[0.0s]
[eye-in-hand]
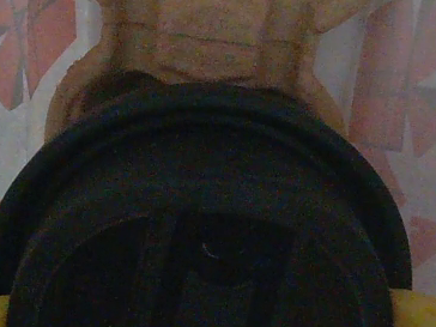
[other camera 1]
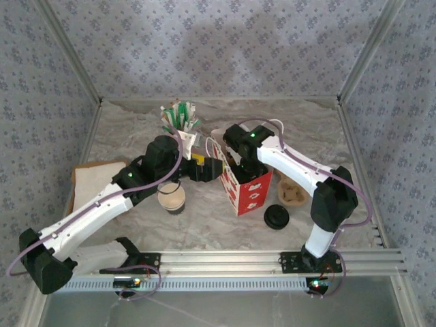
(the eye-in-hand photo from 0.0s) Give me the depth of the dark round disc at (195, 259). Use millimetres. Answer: Somewhere near 77 mm.
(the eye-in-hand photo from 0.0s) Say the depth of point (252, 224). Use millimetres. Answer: Roughly 76 mm.
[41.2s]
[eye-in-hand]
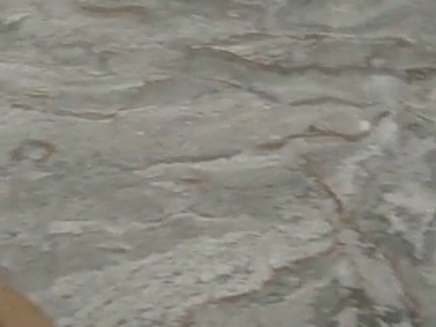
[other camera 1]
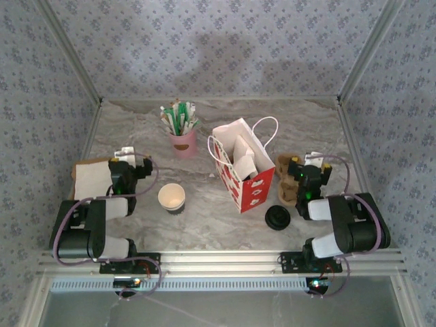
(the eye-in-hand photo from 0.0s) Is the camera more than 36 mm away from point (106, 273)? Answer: yes
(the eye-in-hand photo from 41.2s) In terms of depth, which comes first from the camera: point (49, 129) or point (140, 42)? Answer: That's point (49, 129).
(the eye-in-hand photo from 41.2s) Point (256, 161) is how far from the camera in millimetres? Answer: 230 mm or so.
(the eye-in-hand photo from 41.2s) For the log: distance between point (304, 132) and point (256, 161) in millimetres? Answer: Estimated: 25 mm.
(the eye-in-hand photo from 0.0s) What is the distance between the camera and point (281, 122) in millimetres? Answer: Roughly 86 mm from the viewpoint.
